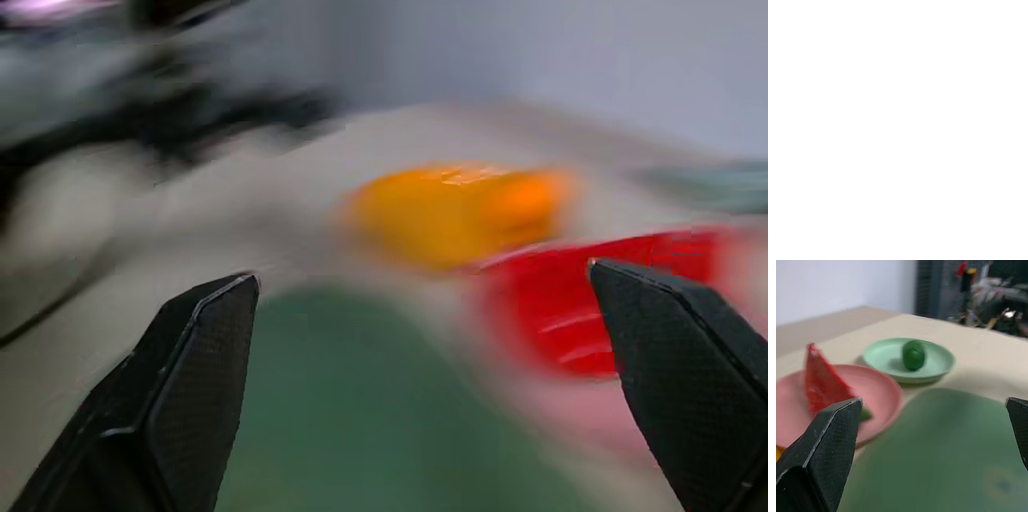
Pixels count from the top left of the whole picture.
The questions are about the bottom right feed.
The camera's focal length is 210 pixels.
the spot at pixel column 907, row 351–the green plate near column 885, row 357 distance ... 7.4 centimeters
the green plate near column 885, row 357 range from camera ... 46.6 centimeters
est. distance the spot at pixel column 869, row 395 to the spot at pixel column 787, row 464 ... 28.1 centimeters
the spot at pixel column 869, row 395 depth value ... 33.7 centimeters
